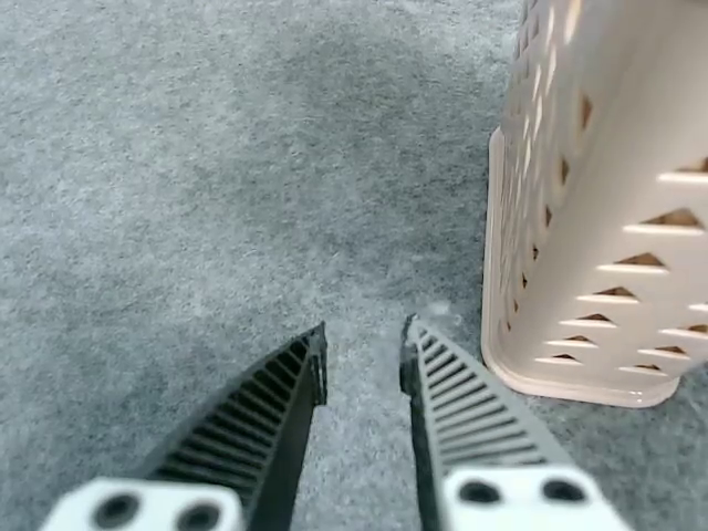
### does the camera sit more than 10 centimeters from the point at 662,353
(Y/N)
Y.

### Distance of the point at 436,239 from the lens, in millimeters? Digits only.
227

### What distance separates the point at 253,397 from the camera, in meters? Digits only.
0.102

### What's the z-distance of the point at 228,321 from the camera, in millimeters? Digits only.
215

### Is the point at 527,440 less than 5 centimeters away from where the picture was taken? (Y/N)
N.

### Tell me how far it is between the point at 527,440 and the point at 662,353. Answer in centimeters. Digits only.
8.7

